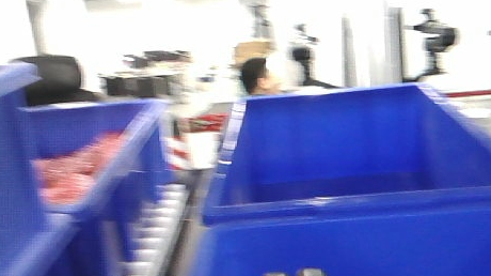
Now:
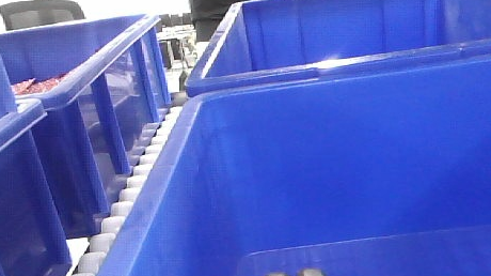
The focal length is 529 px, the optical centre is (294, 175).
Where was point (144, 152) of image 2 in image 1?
[143, 234]
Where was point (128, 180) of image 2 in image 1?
[129, 265]
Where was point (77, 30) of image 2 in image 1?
[89, 112]
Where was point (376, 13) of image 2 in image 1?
[364, 117]
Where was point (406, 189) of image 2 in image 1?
out of view
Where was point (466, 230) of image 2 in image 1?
out of view
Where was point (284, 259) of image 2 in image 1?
out of view
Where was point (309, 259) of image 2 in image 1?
out of view
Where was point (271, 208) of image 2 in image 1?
out of view
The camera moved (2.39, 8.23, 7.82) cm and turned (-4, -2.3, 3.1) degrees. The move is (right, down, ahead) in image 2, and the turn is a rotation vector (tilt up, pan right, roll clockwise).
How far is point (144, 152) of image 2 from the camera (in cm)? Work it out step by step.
Same point in image 1: (143, 234)
Lens distortion: small
With the camera's turn undone = (143, 234) rotated by (4, 2.3, -3.1) degrees = (169, 204)
Shift in y = 204 - 152 = 52 px
Pixels from centre = 204 - 175 = 29 px
Depth = (focal length * move down - pixels from centre * move ahead) / shift = (529 * 8.23 - 29 * 7.82) / 52 = (4353.67 - 226.78) / 52 = 4126.89 / 52 = 79.4 cm
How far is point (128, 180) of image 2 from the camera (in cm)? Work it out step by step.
Same point in image 1: (129, 265)
Lens distortion: small
With the camera's turn undone = (129, 265) rotated by (4, 2.3, -3.1) degrees = (158, 235)
Shift in y = 235 - 180 = 55 px
Pixels from centre = 235 - 175 = 60 px
Depth = (focal length * move down - pixels from centre * move ahead) / shift = (529 * 8.23 - 60 * 7.82) / 55 = (4353.67 - 469.2) / 55 = 3884.47 / 55 = 70.6 cm
